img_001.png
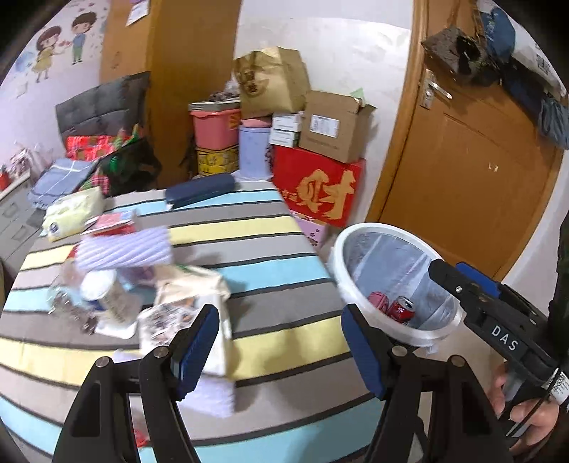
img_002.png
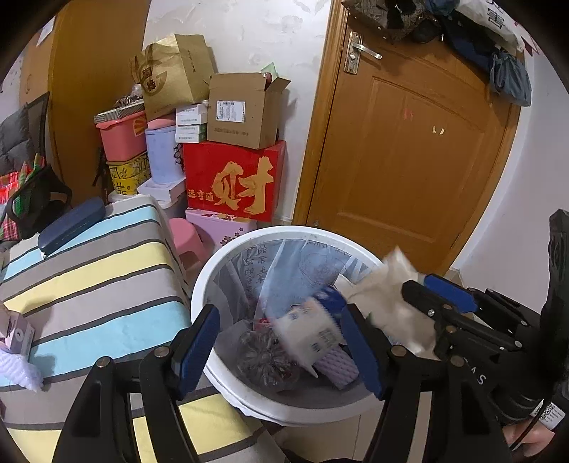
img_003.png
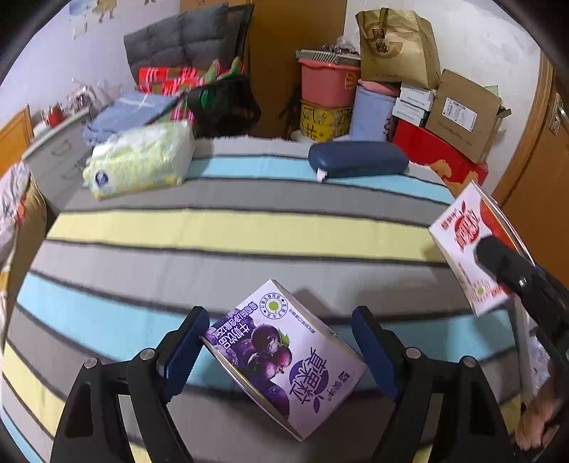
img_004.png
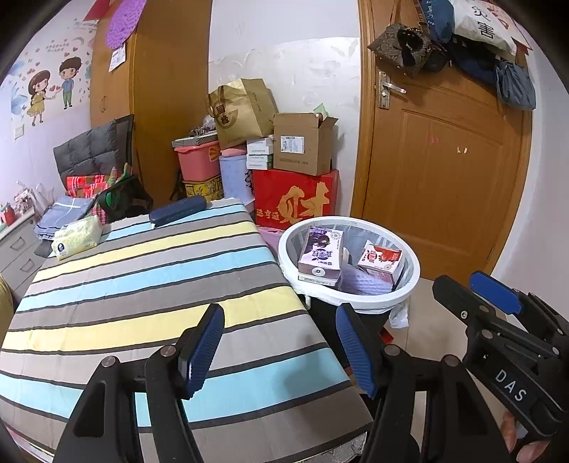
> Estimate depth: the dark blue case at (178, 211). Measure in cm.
45.4 centimeters
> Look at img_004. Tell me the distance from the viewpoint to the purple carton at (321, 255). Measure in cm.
25.8 centimeters
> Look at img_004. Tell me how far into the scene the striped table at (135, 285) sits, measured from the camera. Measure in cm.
27.6 centimeters
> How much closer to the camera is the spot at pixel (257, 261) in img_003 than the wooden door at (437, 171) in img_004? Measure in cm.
56.7 centimeters
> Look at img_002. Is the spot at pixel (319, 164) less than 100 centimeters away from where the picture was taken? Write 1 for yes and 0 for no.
1
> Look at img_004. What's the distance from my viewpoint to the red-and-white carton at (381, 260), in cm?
33.9 centimeters
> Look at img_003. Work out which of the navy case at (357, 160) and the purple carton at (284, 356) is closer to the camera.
the purple carton
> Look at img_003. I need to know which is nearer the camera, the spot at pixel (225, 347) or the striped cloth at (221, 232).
the spot at pixel (225, 347)
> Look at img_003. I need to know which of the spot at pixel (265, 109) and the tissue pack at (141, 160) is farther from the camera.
the spot at pixel (265, 109)
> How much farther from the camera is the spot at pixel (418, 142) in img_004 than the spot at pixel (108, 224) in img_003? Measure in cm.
53.4 centimeters
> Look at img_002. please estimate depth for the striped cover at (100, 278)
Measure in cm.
19.4 centimeters
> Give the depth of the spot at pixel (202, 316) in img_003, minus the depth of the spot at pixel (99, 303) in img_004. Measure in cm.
-13.5 centimeters
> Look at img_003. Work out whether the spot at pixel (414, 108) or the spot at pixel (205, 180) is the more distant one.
the spot at pixel (414, 108)
